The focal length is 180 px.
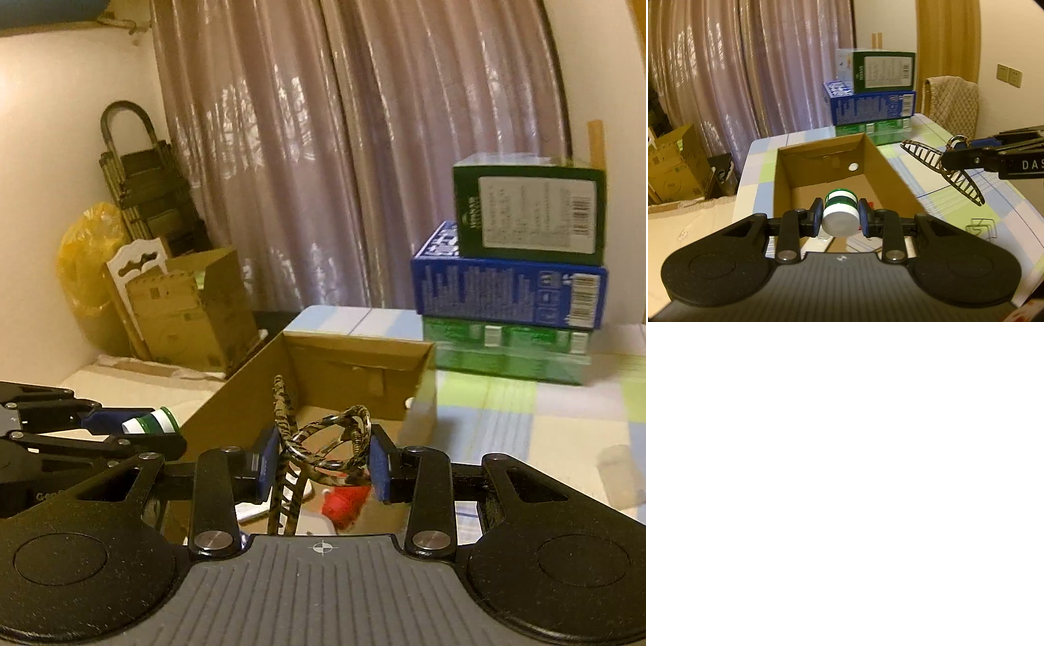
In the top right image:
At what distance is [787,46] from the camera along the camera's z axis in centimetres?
121.1

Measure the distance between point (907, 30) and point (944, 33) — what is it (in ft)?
0.630

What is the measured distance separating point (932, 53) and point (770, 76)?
1.148 meters

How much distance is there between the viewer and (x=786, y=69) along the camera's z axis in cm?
132.0

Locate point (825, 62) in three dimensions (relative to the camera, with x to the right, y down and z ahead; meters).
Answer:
(-0.129, -0.759, 1.335)

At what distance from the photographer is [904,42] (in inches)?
29.32

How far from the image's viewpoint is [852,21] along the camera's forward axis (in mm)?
1183

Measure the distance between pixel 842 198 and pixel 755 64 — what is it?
1.396m

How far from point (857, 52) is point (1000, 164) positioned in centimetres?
45.5

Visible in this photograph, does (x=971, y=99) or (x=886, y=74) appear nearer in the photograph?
(x=886, y=74)

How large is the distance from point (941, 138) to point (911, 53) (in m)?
0.352

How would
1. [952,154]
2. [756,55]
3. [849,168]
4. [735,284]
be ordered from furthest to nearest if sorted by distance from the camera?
[756,55] > [849,168] > [952,154] > [735,284]

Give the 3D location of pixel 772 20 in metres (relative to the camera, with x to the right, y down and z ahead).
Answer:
(-0.535, -1.045, 1.054)

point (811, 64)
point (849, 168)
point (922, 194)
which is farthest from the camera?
point (811, 64)

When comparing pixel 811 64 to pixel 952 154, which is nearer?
pixel 952 154

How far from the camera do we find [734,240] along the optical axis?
0.062 meters

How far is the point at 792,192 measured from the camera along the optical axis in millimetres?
469

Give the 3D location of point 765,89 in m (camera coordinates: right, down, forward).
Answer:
(-0.603, -0.542, 1.314)

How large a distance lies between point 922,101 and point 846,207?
83.1cm

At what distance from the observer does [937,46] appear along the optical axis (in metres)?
0.673

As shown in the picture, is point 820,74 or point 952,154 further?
point 820,74

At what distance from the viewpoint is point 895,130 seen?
0.605 metres

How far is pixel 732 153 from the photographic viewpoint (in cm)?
153.5
